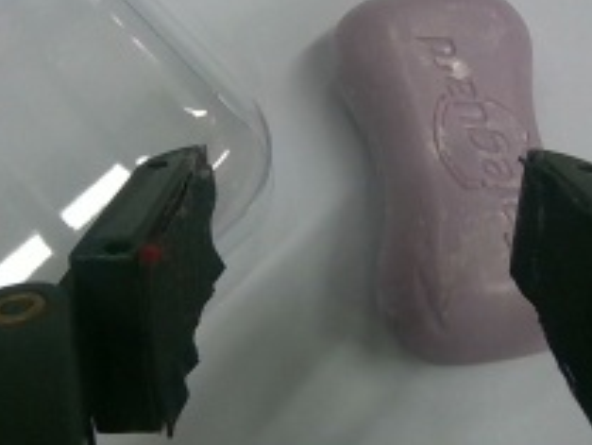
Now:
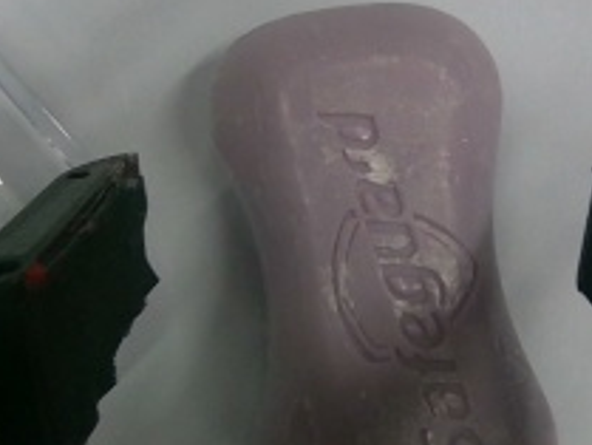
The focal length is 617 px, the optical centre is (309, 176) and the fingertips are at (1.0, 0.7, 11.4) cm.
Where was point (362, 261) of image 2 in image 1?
[453, 126]
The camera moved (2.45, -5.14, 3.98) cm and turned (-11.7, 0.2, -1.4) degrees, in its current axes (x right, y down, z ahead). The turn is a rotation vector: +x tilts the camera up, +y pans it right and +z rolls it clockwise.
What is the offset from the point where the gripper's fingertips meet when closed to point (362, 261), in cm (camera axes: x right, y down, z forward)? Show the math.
Same point in image 1: (453, 126)
Lens distortion: small
With the camera's turn undone = (453, 126) rotated by (11.7, -0.2, 1.4) degrees = (459, -1)
Parallax in y = -1 - 261 = -262 px
Pixels from centre = -1 - 176 = -177 px
Depth = (focal length * move down - pixels from centre * move ahead) / parallax = (617 * (-5.14) - (-177) * 3.98) / (-262) = (-3171.38 - (-704.46)) / (-262) = -2466.92 / (-262) = 9.4 cm
Right of the camera = (x - centre x) * depth / focal length = (362 - 309) * 9.4 / 617 = 0.8 cm
Down from the camera = (y - centre y) * depth / focal length = (261 - 176) * 9.4 / 617 = 1.3 cm
Offset = (right, down, depth) - fingertips = (0.8, 1.3, 9.4) - (1.0, 0.7, 11.4) = (-0.2, 0.6, -2.0) cm
Between the fingers? yes
